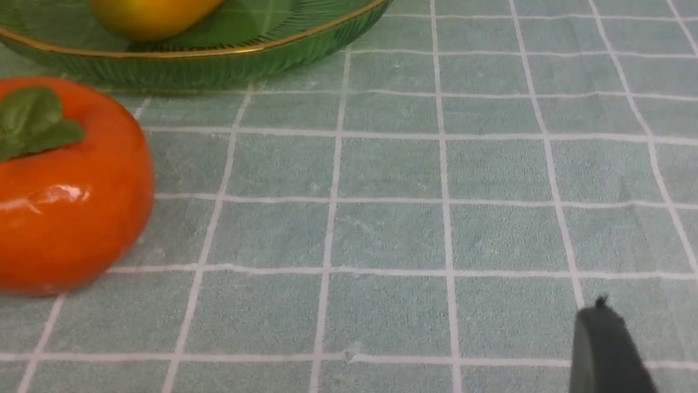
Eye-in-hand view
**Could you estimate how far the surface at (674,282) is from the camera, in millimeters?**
The depth is 278 millimeters.

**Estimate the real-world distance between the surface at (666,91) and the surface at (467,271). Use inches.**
6.6 inches or so.

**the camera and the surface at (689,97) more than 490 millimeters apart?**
No

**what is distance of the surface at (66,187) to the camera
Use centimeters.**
Somewhere near 24.7 centimeters.

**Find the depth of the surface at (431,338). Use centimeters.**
The surface at (431,338) sits about 26.3 centimeters away.

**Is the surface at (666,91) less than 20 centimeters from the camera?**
No

